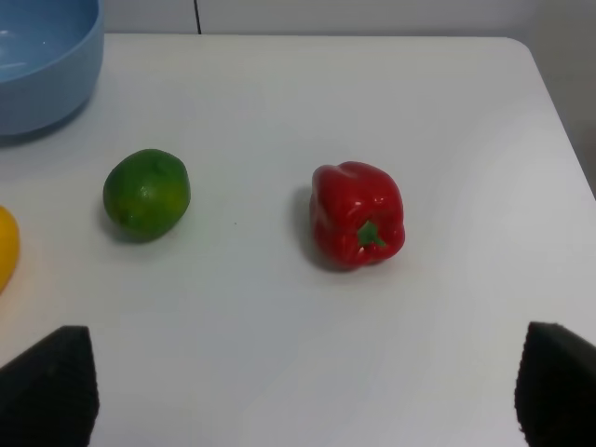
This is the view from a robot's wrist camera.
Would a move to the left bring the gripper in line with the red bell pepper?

No.

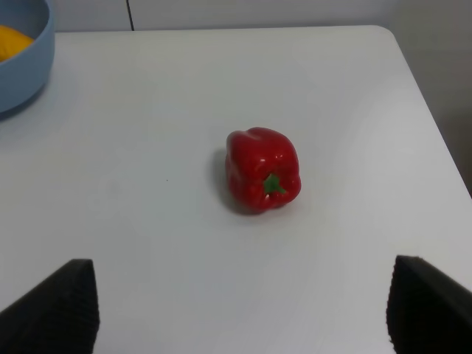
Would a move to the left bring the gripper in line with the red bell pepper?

No.

